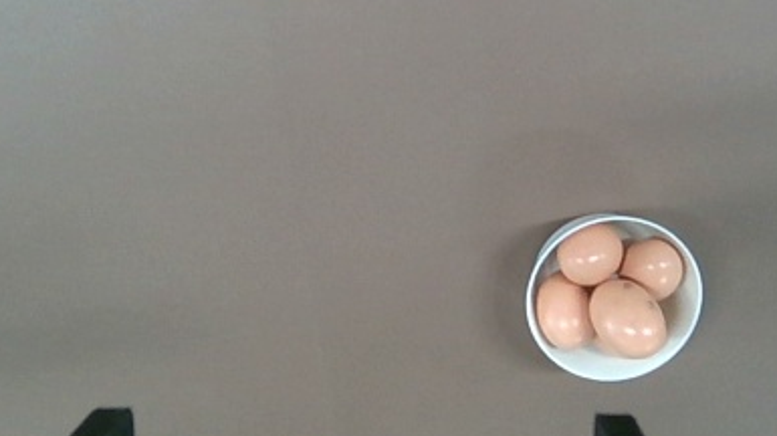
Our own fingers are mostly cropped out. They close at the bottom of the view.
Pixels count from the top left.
Operator: Gripper needs to go left or right to reach the egg at (626, 315)? Tell me briefly.
Robot: For the egg at (626, 315), it's right.
Operator: what's the forward distance to the egg at (626, 315) from the fingertips along the approach axis
Tell me briefly.
Robot: It's 32.5 centimetres.
